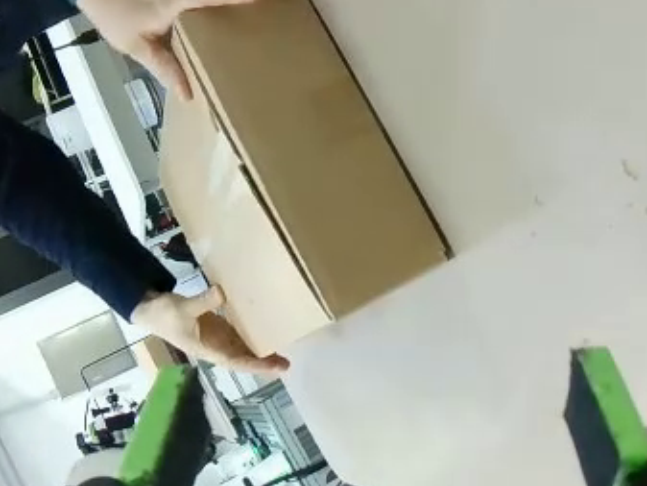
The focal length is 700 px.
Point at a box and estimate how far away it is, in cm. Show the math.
Position in the image: (300, 210)
Opposite edges: (189, 12), (353, 310)
Size in the image = √((353 - 189)² + (310 - 12)²) = 340 px
True size ≈ 23.9 cm
Distance from the camera = focal length · true size / size in the image = 700 · 23.9 / 340 = 49.2 cm
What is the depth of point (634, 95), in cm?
29.6
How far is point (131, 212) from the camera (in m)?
2.083
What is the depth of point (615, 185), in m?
0.328
